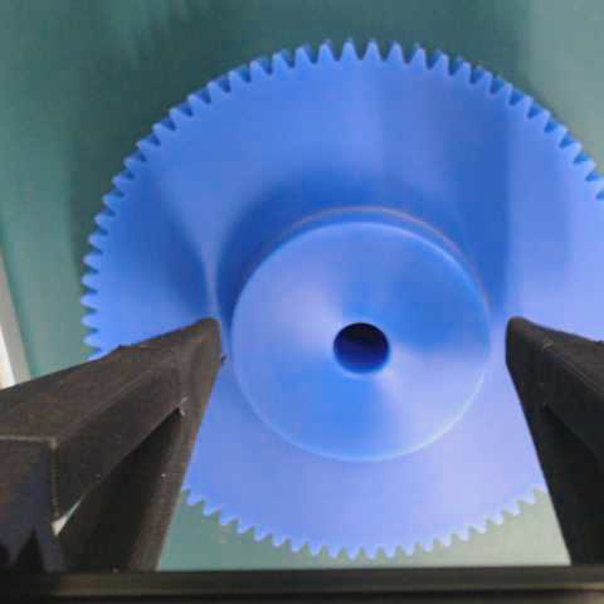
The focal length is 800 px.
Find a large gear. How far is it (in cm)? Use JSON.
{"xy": [360, 295], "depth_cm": 17.4}
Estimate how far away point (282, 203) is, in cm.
17.6
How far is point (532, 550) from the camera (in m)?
0.23
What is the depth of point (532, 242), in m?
0.18
